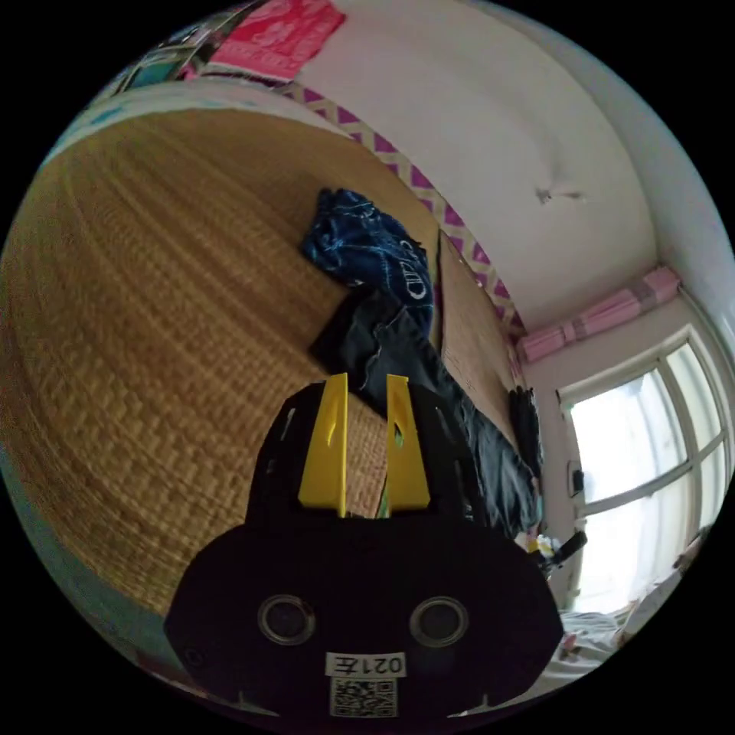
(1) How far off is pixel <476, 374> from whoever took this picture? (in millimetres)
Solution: 667mm
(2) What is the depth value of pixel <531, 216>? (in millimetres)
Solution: 1203mm
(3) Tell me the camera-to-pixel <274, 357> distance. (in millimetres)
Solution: 202mm
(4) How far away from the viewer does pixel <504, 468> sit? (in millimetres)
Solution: 581mm
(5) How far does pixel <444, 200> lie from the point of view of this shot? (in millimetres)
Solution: 1372mm
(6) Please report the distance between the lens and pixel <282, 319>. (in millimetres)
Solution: 224mm
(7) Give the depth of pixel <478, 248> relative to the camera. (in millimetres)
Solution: 1593mm
